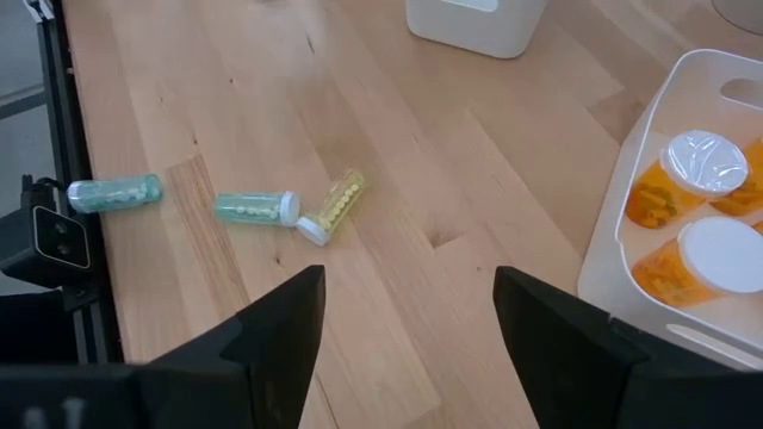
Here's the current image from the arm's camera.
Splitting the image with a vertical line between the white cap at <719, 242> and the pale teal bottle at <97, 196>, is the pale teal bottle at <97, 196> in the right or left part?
left
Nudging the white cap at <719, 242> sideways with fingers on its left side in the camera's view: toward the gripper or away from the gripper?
away from the gripper
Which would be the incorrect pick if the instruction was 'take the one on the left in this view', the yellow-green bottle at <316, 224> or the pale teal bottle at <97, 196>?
the yellow-green bottle
